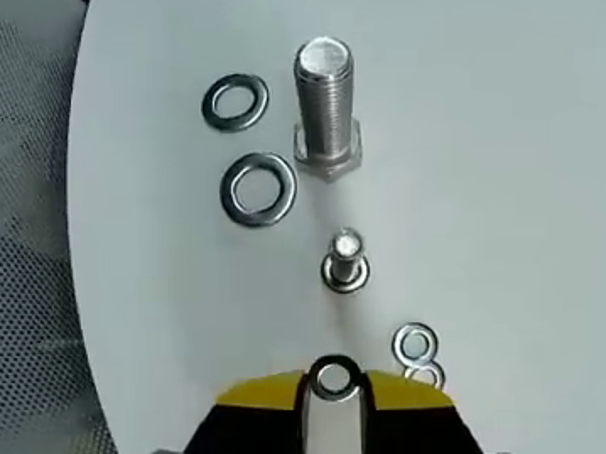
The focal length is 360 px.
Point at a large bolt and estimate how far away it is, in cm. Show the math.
Position in the image: (328, 132)
Edges: (301, 108), (352, 107)
Size in the image = sqrt((352 - 301)**2 + (108 - 107)**2) = 51 px
Physical size ~ 1.8 cm
Depth = focal length * physical size / size in the image = 360 * 1.8 / 51 = 12.7 cm
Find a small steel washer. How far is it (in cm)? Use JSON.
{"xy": [254, 85], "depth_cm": 18.4}
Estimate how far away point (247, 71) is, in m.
0.188
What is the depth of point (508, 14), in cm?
19.8
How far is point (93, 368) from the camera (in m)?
0.147
